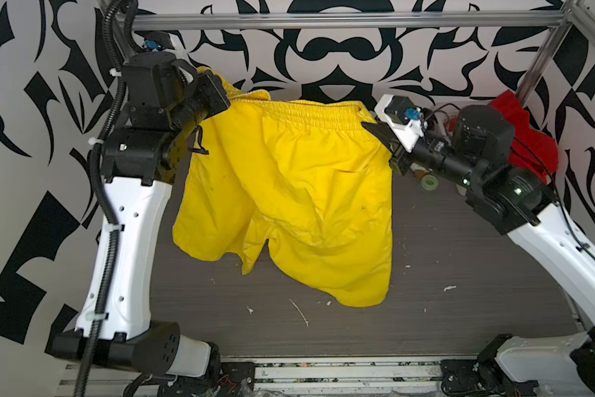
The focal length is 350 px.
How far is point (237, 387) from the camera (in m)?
0.743
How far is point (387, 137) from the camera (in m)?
0.600
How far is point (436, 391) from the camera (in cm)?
74.8
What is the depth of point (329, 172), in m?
0.670
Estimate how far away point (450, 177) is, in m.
0.519
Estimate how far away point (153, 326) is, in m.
0.450
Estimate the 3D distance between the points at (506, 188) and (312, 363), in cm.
58.7
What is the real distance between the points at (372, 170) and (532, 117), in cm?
76.2
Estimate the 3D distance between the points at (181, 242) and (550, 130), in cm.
108.1
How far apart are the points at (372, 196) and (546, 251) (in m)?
0.308
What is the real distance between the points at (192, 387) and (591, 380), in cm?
66.4
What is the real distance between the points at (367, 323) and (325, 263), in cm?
17.8
